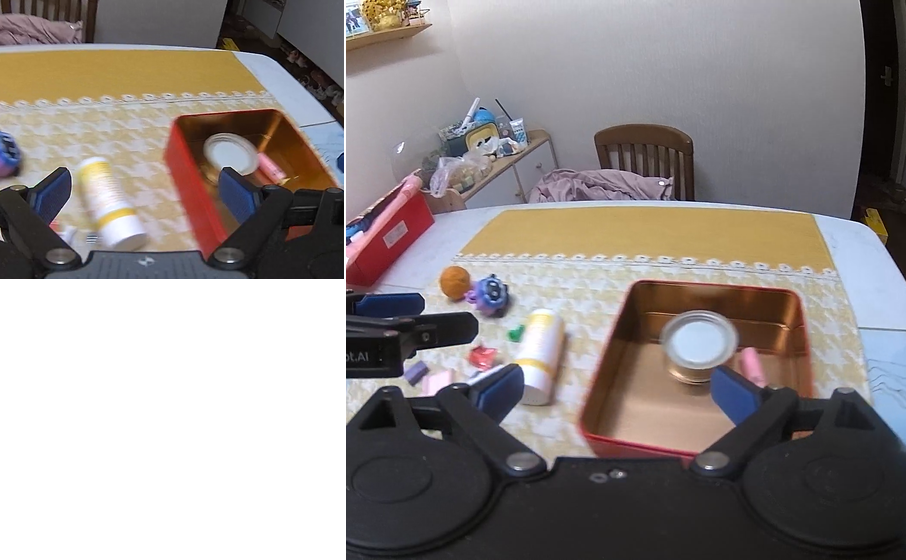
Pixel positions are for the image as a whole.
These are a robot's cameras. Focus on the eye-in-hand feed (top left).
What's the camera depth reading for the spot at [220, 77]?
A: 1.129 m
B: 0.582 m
B
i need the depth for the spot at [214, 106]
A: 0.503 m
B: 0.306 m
A
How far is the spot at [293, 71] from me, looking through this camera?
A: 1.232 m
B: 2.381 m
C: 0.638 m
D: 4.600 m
B
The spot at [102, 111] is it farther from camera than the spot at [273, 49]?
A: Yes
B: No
B
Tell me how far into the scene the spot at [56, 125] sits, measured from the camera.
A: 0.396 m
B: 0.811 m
A
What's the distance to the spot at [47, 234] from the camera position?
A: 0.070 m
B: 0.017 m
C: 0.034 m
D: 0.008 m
A
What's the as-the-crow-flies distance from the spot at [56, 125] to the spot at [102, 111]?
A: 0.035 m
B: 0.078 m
B
